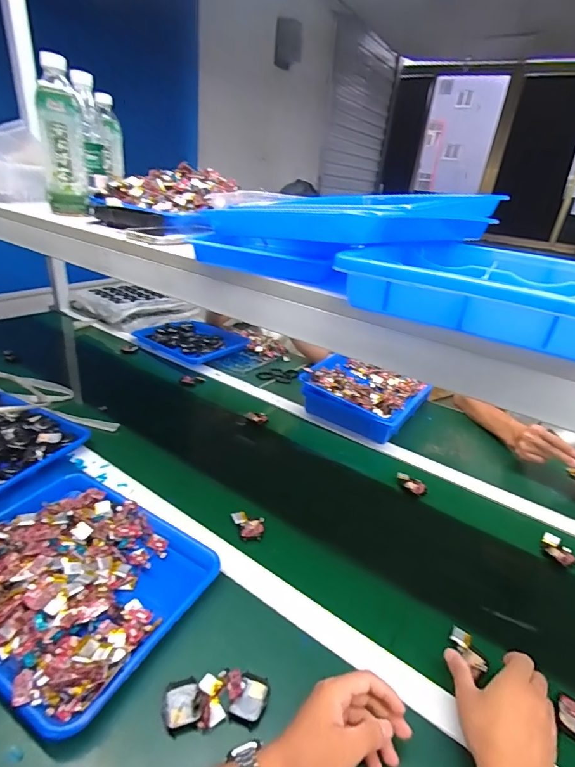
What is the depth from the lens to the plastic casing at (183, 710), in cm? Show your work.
Opposite edges: (179, 681), (181, 732)
True span parallel to the image plane ~ 5.5 cm
Span in the image = sqrt((181 - 179)**2 + (732 - 681)**2) = 51 px
Focal length ~ 400 px
Distance from the camera = focal length * true span / span in the image = 400 * 5.5 / 51 = 43.1 cm
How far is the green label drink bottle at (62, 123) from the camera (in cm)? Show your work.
Opposite edges: (51, 52), (73, 215)
True span parallel to the image plane ~ 26.4 cm
Span in the image = sqrt((73 - 51)**2 + (215 - 52)**2) = 164 px
Distance from the camera = focal length * true span / span in the image = 400 * 26.4 / 164 = 64.4 cm
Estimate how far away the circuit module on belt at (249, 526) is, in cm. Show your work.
Opposite edges: (231, 519), (264, 519)
True span parallel to the image plane ~ 5.4 cm
Span in the image = 264 - 231 = 33 px
Distance from the camera = focal length * true span / span in the image = 400 * 5.4 / 33 = 65.5 cm
